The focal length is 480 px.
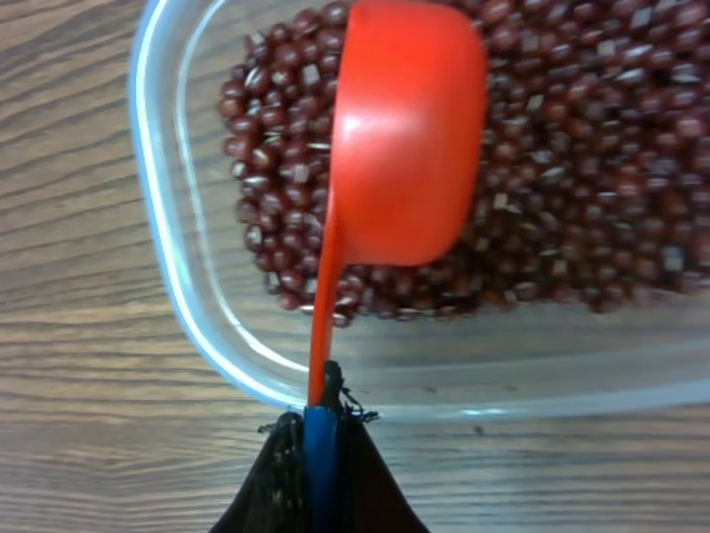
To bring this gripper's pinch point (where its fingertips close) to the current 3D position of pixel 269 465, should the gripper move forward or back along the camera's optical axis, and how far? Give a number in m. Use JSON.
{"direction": "back", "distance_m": 0.026}

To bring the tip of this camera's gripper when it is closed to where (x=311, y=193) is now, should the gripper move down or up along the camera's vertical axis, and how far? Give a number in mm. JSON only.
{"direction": "up", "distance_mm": 56}

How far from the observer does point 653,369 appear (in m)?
0.17

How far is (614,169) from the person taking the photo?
0.439 feet

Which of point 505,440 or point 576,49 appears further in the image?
point 505,440

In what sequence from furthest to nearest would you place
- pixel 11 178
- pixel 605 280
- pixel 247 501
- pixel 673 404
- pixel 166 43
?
pixel 11 178, pixel 673 404, pixel 605 280, pixel 166 43, pixel 247 501

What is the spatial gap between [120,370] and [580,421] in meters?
0.19

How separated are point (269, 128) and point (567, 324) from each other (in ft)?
0.40

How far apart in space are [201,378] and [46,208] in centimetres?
9.9

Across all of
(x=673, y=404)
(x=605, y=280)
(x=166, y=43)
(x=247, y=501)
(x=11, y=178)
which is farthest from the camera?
(x=11, y=178)

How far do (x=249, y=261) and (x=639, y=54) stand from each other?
14.2 cm

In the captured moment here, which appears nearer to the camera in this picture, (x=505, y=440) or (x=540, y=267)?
(x=540, y=267)

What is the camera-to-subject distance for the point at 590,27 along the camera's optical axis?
129 mm

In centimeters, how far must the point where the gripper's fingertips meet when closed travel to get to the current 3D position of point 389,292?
5.9

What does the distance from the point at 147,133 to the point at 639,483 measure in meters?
0.20

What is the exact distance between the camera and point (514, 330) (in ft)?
0.58

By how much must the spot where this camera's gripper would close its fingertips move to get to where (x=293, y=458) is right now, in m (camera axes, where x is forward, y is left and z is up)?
(-0.023, 0.005, 0.006)

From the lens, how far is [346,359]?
0.620 ft

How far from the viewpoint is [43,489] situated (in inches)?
8.90

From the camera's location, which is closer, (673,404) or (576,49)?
(576,49)

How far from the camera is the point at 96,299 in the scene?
0.664ft

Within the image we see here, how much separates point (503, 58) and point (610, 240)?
58 mm

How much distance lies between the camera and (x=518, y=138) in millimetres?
141

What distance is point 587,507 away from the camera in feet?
0.60

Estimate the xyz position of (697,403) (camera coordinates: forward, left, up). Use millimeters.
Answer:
(172, -119, -48)

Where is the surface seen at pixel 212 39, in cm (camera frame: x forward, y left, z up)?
(17.5, 5.3, 8.4)

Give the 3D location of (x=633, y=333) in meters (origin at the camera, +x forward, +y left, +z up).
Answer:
(0.171, -0.097, -0.023)
